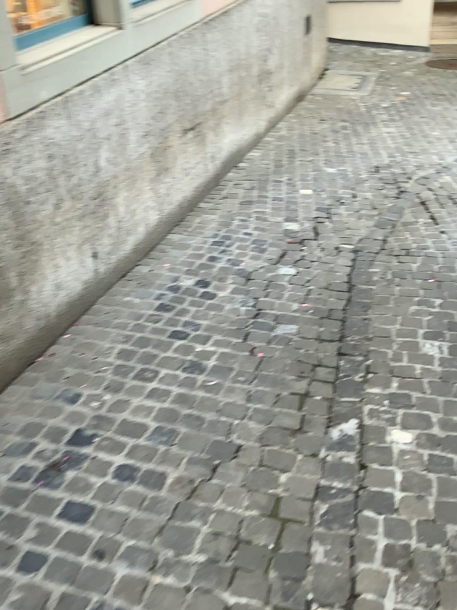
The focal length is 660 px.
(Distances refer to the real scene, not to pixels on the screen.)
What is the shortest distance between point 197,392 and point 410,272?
1.55 meters

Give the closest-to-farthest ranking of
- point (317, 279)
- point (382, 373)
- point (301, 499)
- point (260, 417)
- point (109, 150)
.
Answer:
point (301, 499) < point (260, 417) < point (382, 373) < point (109, 150) < point (317, 279)

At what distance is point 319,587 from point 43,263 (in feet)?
5.47

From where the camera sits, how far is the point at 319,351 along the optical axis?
288 centimetres

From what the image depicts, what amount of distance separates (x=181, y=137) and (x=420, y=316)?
6.27ft

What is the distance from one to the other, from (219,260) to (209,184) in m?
1.12

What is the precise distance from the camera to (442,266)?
362 centimetres

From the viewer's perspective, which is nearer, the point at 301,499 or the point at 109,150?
the point at 301,499

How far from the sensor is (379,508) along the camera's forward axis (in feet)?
6.80

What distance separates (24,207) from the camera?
8.50ft

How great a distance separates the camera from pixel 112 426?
95.0 inches

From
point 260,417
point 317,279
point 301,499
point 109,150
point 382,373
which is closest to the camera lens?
point 301,499

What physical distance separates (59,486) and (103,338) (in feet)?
3.01

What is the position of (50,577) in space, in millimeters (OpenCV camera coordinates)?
(-477, 726, 1840)

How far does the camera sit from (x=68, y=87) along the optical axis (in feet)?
9.27

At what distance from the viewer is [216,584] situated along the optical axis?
1837 millimetres

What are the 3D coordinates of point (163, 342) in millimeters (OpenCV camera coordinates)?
(-287, 161, 2933)

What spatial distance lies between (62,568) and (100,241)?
172cm

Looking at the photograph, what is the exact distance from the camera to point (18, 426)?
2.40m

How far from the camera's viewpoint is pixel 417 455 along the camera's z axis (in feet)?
7.47

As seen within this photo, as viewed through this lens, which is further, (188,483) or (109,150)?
(109,150)

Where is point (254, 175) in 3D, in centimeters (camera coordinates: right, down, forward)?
(19, -96, 490)
